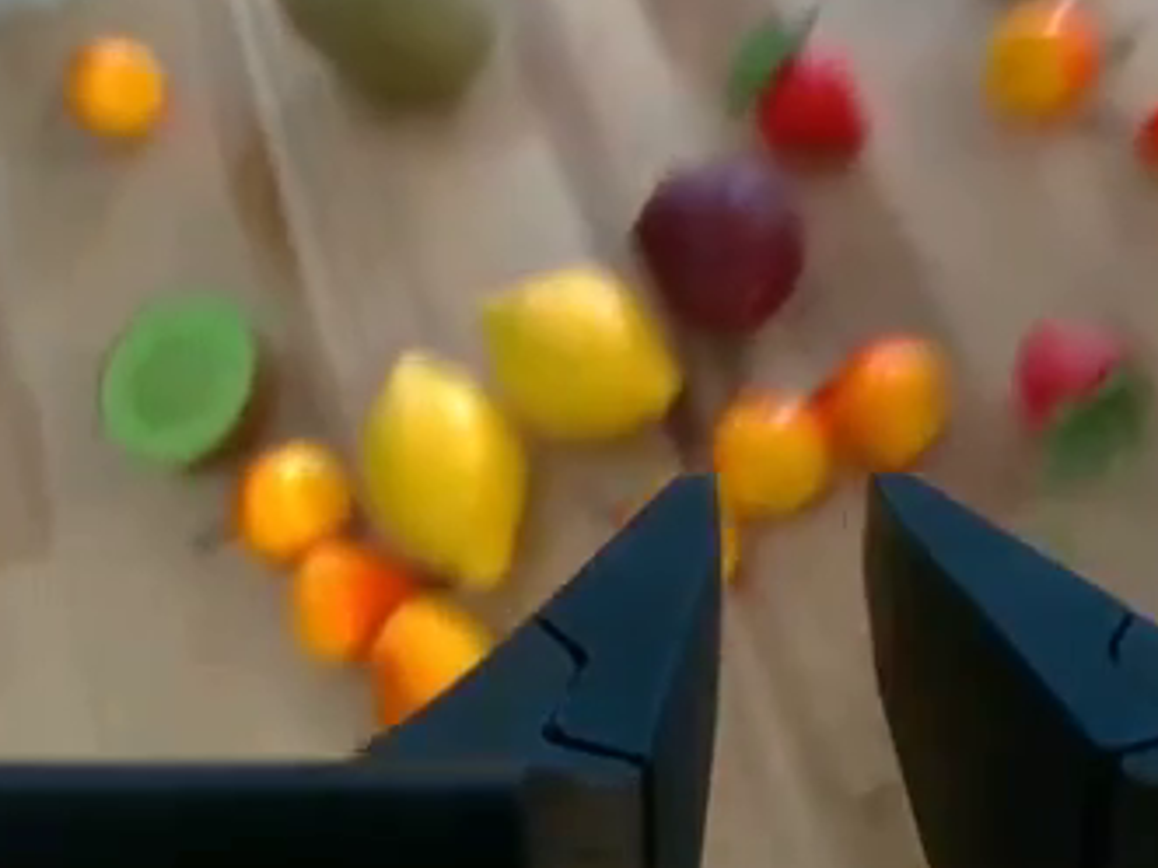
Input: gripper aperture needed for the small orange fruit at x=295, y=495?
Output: About 3.1 cm
